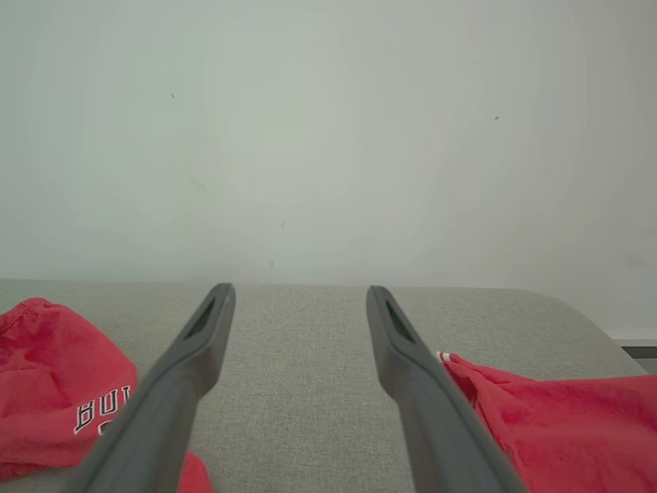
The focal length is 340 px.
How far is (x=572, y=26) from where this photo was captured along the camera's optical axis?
55.6 centimetres

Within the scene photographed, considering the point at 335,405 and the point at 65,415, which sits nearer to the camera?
the point at 65,415

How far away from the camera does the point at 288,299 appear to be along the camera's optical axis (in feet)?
1.406

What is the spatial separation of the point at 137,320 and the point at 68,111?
1.632 ft

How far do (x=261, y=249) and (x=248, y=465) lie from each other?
527 millimetres

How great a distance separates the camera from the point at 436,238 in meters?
0.700

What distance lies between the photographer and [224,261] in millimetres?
729

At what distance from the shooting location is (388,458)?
231 millimetres

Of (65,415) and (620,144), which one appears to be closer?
(65,415)

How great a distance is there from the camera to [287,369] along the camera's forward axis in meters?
0.303

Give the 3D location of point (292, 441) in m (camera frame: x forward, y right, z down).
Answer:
(0.237, -0.028, 0.147)

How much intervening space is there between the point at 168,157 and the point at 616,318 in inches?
40.95

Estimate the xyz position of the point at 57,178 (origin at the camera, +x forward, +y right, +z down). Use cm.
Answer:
(65.2, -56.8, -14.5)

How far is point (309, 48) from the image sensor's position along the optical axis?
22.31 inches

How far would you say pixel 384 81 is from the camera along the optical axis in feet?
1.925

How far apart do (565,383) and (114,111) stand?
76.8 centimetres

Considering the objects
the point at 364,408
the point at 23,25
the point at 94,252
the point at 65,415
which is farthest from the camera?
the point at 94,252

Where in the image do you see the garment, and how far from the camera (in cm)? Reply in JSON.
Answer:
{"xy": [4, 383], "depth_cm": 20.3}
